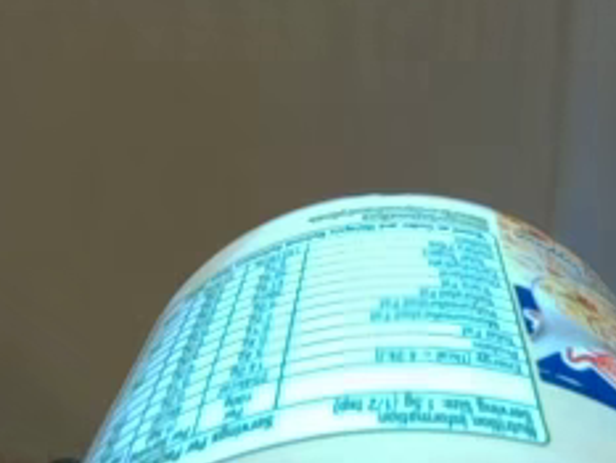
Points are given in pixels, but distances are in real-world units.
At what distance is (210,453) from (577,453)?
29 millimetres

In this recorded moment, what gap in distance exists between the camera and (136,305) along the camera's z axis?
339 millimetres

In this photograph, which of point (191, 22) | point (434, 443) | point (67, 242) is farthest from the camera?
point (67, 242)

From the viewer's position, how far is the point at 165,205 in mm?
300

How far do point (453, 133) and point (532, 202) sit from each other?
2.7 centimetres

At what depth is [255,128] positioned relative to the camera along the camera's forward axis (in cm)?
26.0

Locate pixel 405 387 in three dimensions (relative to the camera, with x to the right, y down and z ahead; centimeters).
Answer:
(0.8, 1.3, 7.1)

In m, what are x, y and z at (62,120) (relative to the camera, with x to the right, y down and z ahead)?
(-0.086, -0.040, 0.318)

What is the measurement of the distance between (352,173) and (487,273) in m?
0.158

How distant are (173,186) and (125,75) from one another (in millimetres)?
39

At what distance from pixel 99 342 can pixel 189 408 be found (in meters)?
0.297

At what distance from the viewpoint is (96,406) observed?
38.8 cm

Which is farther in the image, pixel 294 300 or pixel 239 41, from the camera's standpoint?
pixel 239 41

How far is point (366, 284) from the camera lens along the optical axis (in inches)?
3.38

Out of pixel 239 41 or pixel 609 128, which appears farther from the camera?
pixel 239 41

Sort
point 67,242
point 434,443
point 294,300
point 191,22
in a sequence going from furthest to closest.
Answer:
point 67,242, point 191,22, point 294,300, point 434,443

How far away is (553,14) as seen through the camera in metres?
0.189

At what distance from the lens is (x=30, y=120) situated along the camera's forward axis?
0.330 meters

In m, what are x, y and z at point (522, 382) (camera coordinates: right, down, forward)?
(0.019, 0.013, 0.073)

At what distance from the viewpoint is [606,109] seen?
0.191 m

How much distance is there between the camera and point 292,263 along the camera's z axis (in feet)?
0.307

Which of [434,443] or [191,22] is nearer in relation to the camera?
[434,443]

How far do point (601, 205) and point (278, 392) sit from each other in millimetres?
150
